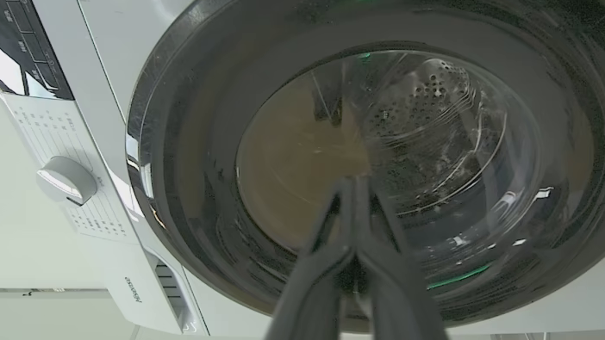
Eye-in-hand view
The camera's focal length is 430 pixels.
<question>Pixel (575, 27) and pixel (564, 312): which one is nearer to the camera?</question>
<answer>pixel (575, 27)</answer>
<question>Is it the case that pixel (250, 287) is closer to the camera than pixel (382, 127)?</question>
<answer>no</answer>
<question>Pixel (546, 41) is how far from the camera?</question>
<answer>294 millimeters</answer>
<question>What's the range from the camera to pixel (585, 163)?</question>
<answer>367 millimeters</answer>
